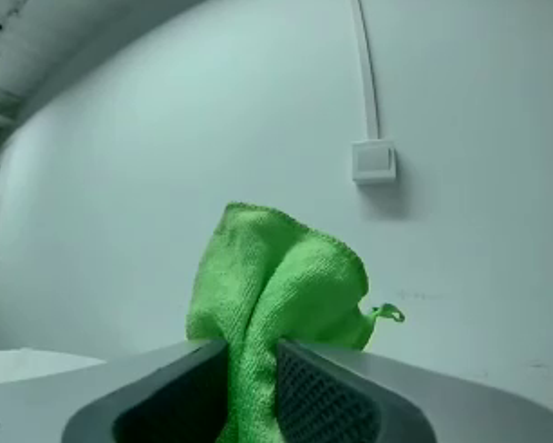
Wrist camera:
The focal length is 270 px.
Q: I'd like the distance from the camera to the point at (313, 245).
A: 12.8 cm
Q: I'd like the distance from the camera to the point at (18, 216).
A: 151.0 cm
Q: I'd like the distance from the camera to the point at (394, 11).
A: 59.4 cm
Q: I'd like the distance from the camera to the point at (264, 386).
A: 10.3 cm
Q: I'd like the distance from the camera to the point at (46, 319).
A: 111.8 cm
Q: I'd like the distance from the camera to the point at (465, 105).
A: 50.4 cm
